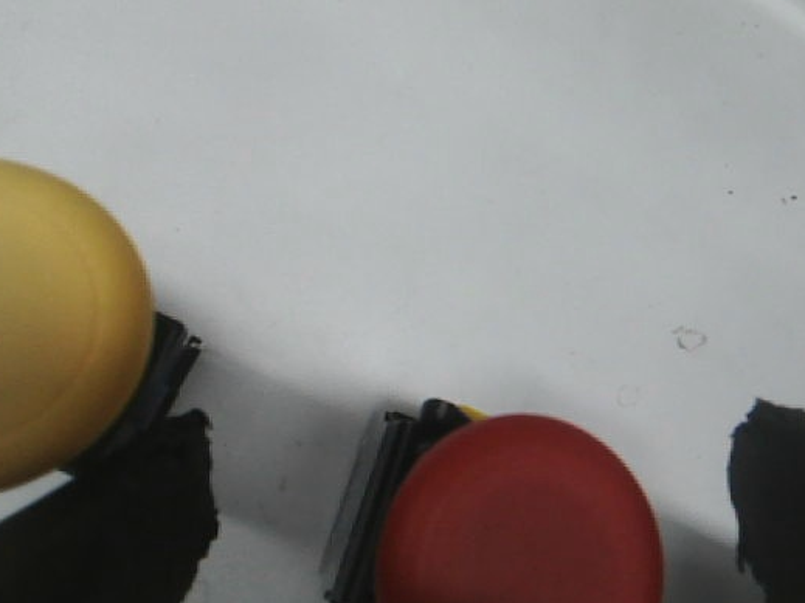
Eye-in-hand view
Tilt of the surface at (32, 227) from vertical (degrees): 82°
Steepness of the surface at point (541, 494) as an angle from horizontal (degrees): 2°
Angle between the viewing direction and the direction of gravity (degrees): 15°
